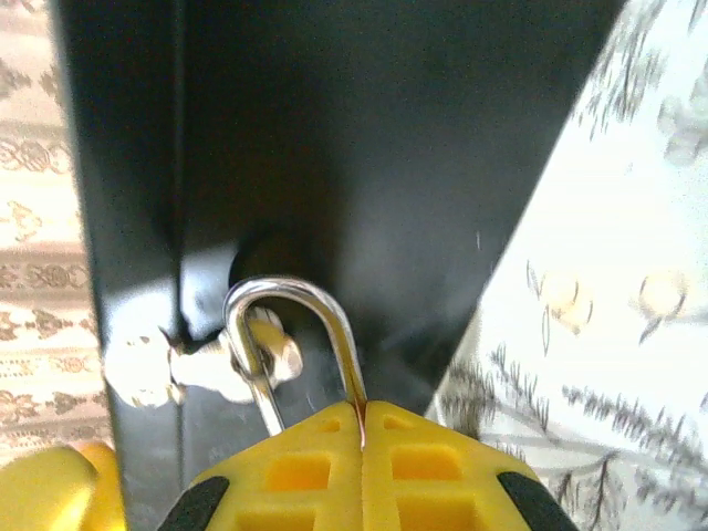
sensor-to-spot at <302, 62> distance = 6.4 cm
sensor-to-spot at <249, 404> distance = 9.5 cm
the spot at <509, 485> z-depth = 6.1 cm
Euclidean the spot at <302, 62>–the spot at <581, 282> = 6.3 cm
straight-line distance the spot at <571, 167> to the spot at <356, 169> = 4.3 cm
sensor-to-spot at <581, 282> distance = 8.2 cm
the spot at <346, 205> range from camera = 7.7 cm
